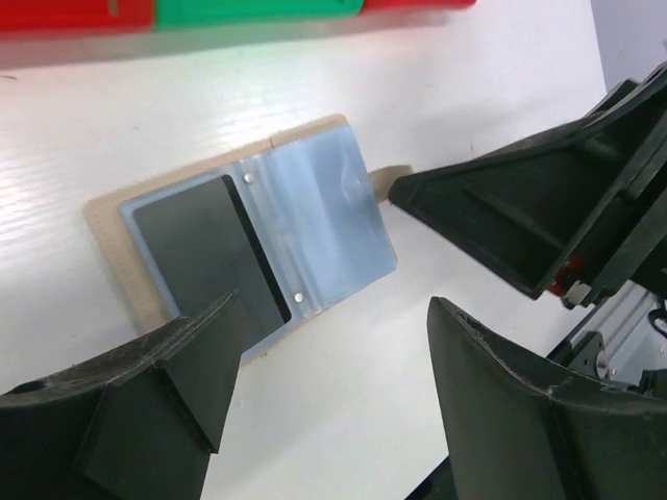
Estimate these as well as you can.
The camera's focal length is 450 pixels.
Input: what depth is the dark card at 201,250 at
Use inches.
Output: about 8.8 inches
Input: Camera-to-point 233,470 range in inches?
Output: about 9.2 inches
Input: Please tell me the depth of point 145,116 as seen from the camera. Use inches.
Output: about 8.4 inches
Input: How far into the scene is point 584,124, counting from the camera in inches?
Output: about 6.9 inches
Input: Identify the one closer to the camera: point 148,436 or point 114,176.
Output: point 148,436
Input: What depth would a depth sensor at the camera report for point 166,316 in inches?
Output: about 8.5 inches
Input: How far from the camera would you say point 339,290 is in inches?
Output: about 10.7 inches
